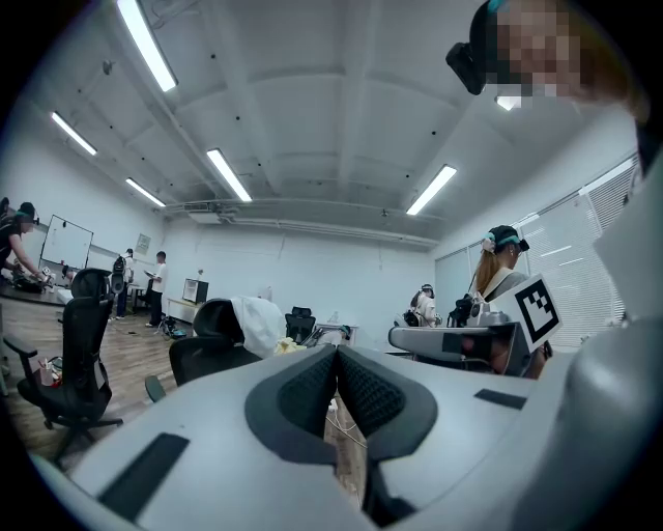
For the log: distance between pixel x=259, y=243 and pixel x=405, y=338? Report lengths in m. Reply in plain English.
They're about 4.45 m apart.
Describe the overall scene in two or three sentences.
This is a wide, fisheye view of a white-walled room with a wood-look floor and long ceiling lights. Several people are standing or working around the room, some wearing headgear, and there are black office chairs on the left. A pale gripper with dark, textured jaws fills the foreground, and a black-and-white square marker is visible on the right.
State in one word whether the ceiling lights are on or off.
On
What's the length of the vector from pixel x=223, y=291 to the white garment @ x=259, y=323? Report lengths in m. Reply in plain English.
Roughly 4.13 m.
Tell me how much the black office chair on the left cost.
Can't tell from the photo.
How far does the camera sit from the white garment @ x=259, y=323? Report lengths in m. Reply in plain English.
About 0.54 m from the camera.
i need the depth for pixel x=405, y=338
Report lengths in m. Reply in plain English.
Around 0.17 m.
